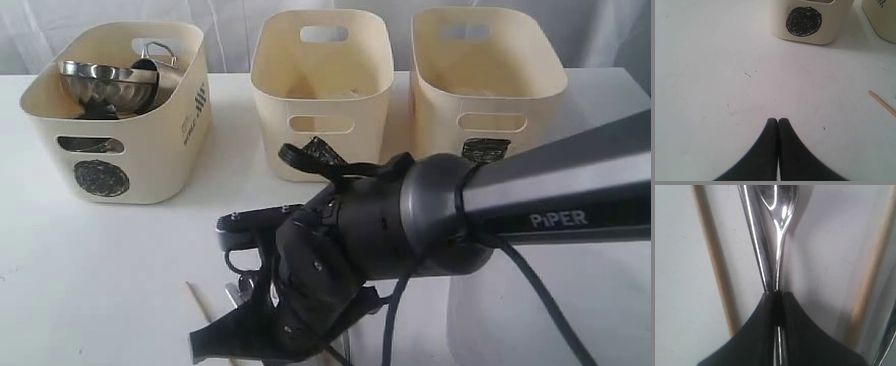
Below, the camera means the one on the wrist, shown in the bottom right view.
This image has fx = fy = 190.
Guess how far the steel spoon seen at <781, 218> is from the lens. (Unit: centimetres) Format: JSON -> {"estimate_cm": 12.0}
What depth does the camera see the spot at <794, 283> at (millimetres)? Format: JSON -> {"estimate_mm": 124}
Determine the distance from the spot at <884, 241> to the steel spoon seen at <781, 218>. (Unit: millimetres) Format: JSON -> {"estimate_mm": 65}
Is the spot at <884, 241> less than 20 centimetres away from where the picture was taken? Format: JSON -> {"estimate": true}
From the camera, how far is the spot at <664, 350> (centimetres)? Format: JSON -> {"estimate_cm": 14.8}
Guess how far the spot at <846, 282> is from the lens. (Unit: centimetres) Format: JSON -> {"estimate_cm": 11.7}
